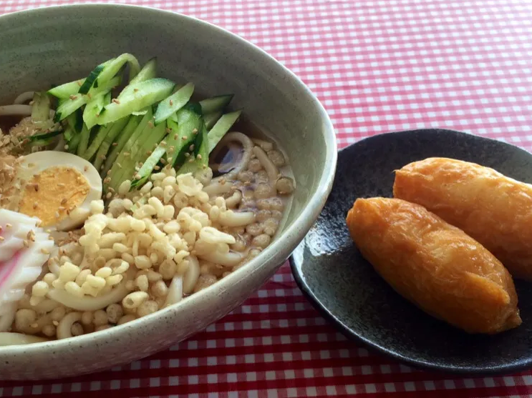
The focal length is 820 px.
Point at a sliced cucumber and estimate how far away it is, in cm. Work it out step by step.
Pixel: (136, 98)
Endpoints: (97, 121), (172, 81)
Size in pixels = √((172 - 97)² + (121 - 81)²) = 85 px
True size ≈ 3.9 cm
Depth = focal length · true size / size in pixels = 820 · 3.9 / 85 = 37.6 cm
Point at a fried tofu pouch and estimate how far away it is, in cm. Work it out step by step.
Pixel: (434, 265)
Endpoints: (353, 206), (519, 324)
Size in pixels = √((519 - 353)² + (324 - 206)²) = 204 px
True size ≈ 8.2 cm
Depth = focal length · true size / size in pixels = 820 · 8.2 / 204 = 33.0 cm
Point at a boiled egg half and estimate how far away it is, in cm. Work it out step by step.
Pixel: (58, 188)
Endpoints: (17, 174), (101, 198)
Size in pixels = √((101 - 17)² + (198 - 174)²) = 87 px
True size ≈ 4.0 cm
Depth = focal length · true size / size in pixels = 820 · 4.0 / 87 = 37.7 cm
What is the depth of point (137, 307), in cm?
32.2
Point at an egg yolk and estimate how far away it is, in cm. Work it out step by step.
Pixel: (54, 193)
Endpoints: (19, 211), (85, 177)
Size in pixels = √((85 - 19)² + (211 - 177)²) = 74 px
True size ≈ 3.4 cm
Depth = focal length · true size / size in pixels = 820 · 3.4 / 74 = 37.7 cm
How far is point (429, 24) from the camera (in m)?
0.490
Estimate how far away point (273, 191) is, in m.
0.371
